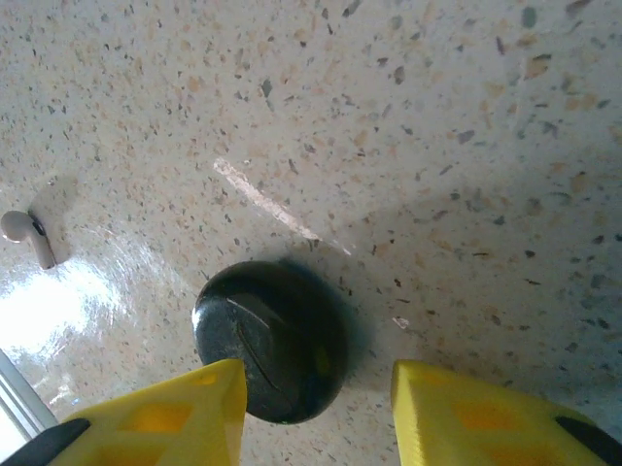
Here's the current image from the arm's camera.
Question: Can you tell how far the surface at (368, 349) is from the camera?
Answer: 0.106 m

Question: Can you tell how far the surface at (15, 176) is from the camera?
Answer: 0.188 m

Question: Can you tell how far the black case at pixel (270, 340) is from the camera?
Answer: 0.096 m

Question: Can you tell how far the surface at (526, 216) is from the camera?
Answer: 0.076 m

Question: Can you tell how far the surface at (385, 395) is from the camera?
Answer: 0.108 m

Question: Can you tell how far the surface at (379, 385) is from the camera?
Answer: 0.108 m

